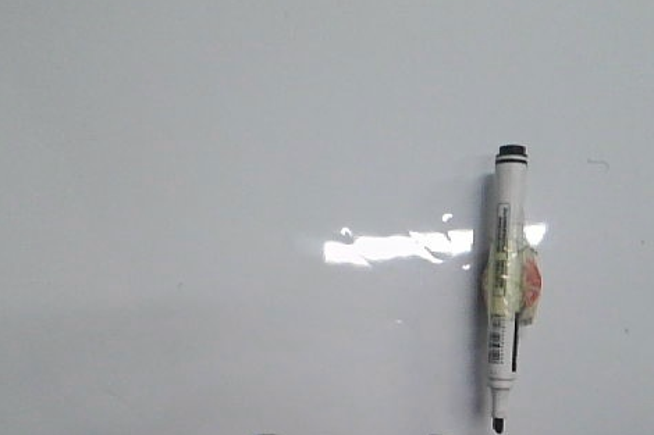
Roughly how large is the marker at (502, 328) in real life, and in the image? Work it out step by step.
Actual span: about 13.9 cm
Edges: (498, 432), (510, 145)
Apparent span = sqrt((510 - 498)^2 + (432 - 145)^2) = 287 px
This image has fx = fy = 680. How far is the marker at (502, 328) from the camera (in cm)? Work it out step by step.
Distance = focal length * actual span / apparent span = 680 * 13.9 / 287 = 32.9 cm
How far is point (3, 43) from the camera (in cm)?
33.7
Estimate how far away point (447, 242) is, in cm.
34.9
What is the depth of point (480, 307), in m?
0.350
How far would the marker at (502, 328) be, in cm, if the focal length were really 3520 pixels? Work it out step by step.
Distance = focal length * actual span / apparent span = 3520 * 13.9 / 287 = 170.5 cm
